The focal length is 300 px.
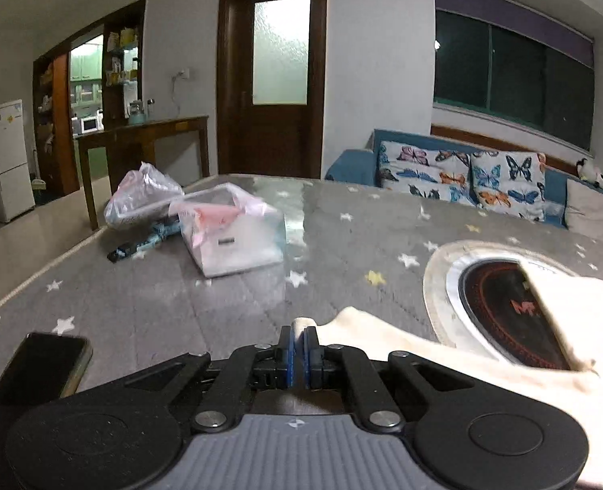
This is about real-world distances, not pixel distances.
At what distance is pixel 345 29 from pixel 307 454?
230.8 cm

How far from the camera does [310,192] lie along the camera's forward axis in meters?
0.53

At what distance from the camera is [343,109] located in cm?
196.8

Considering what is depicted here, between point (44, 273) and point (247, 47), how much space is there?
251.9cm

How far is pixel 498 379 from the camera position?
0.16 meters

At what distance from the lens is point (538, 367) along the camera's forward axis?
0.563 ft

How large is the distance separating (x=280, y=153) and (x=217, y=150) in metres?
0.52

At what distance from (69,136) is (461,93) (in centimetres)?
445.1

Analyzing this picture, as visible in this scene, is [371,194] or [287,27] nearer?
[371,194]

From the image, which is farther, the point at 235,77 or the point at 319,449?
the point at 235,77

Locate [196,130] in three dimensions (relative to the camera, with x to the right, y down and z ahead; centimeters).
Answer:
(-85.9, -95.5, 224.2)

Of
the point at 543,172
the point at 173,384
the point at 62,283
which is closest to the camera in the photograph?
the point at 173,384

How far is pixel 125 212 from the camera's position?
0.29 meters

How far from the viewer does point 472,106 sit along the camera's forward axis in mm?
2245

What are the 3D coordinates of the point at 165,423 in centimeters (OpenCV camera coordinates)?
(-2.9, 3.8, 5.1)

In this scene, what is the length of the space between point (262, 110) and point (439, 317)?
7.860ft

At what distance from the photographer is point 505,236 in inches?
15.94

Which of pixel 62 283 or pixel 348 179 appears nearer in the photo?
pixel 62 283

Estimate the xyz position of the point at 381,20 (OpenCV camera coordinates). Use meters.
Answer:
(0.566, -1.590, 1.608)

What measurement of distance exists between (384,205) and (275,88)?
2193mm

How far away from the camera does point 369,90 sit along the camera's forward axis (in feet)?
6.12

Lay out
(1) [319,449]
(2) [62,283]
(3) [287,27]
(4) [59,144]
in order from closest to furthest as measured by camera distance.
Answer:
1. (1) [319,449]
2. (2) [62,283]
3. (3) [287,27]
4. (4) [59,144]

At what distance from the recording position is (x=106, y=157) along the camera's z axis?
253.5cm
